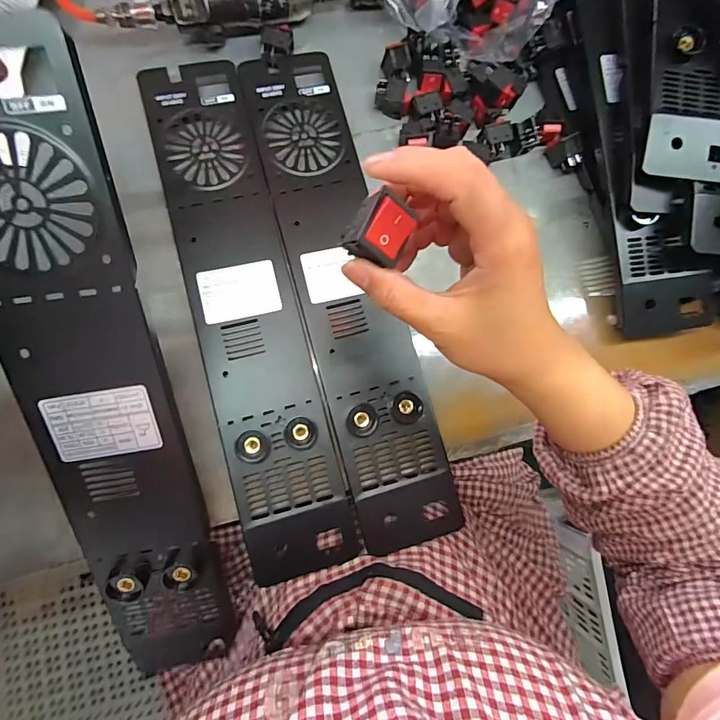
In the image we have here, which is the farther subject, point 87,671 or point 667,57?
point 87,671

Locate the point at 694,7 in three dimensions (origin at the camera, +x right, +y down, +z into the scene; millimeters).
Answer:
(313, -329, 403)

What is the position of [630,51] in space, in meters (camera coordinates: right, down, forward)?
(0.268, -0.306, 0.427)

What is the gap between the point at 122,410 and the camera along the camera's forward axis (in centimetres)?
30.4

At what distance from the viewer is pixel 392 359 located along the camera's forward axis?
414 mm

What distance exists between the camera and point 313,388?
0.405 metres

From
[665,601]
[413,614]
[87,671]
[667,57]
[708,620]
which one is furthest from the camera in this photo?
[87,671]

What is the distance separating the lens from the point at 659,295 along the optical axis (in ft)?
1.454

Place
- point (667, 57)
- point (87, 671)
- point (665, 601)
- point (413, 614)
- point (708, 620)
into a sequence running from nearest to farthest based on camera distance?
1. point (708, 620)
2. point (665, 601)
3. point (413, 614)
4. point (667, 57)
5. point (87, 671)

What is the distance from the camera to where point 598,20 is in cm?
45.1

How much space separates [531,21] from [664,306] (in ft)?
1.050

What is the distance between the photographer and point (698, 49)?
40.6 centimetres

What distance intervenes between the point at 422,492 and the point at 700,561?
0.208 meters

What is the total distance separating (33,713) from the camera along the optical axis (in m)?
0.983

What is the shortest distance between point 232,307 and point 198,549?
21.3 centimetres

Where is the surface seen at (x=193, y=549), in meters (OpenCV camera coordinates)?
(-0.138, 0.157, 0.357)

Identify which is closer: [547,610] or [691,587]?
[691,587]

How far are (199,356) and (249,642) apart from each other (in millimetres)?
265

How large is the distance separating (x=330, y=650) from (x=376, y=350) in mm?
242

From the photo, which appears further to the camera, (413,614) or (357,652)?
(413,614)

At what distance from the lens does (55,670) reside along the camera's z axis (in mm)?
1011

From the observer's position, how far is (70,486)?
32.0 centimetres

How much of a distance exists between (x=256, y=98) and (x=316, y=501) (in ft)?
1.317
